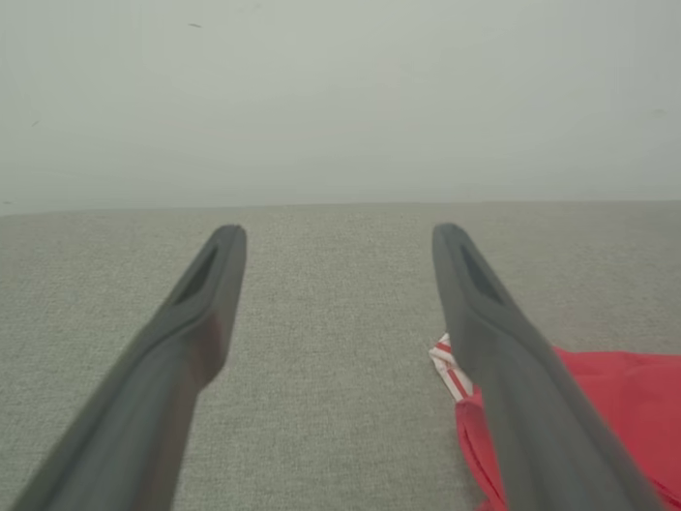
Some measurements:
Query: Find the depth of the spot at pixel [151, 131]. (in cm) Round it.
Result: 60
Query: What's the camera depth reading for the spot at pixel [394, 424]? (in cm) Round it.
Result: 26
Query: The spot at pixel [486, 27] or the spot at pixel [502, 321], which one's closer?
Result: spot at pixel [502, 321]
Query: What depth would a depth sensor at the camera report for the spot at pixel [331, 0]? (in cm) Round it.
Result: 54
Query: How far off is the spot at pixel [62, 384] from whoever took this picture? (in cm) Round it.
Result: 28
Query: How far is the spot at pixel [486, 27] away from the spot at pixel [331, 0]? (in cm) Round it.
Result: 20
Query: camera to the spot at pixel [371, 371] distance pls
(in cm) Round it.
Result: 29
